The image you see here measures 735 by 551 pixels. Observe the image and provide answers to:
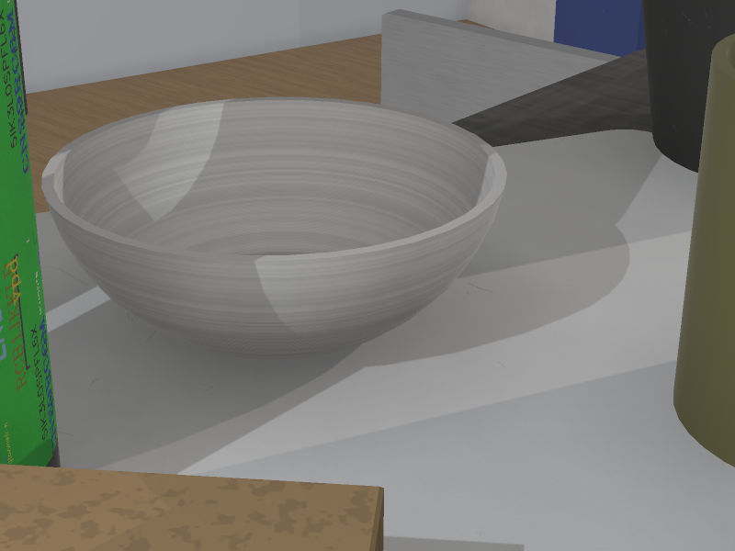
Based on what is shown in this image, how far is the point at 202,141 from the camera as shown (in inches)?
16.17

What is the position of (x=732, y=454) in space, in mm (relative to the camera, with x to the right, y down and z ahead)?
(82, 40, 311)

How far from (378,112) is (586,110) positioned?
6.53 inches

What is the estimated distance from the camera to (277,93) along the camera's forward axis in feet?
11.532

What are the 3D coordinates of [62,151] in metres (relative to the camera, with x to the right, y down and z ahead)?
(-0.082, -0.033, 0.373)

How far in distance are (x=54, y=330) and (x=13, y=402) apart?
0.106 metres

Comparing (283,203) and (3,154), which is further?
(283,203)

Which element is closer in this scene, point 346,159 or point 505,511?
point 505,511

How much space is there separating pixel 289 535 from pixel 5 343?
0.228 ft

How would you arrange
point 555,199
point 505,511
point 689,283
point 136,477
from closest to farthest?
point 136,477, point 505,511, point 689,283, point 555,199

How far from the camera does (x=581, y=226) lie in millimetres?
438

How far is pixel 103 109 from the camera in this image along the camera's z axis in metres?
3.384

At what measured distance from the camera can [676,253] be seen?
0.420 meters

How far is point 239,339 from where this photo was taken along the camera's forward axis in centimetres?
33.0

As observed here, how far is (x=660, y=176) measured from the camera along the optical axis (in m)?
0.479

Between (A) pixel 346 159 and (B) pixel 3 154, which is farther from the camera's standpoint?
(A) pixel 346 159

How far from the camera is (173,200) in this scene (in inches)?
15.89

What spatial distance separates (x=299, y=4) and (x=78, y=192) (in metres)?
3.557

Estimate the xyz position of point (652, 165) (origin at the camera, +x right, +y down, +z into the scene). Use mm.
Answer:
(100, -39, 489)

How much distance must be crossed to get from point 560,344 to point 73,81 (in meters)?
3.330

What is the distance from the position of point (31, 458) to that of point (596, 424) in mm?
132

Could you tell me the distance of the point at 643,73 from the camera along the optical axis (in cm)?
59.9

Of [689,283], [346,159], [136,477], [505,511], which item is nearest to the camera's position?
[136,477]
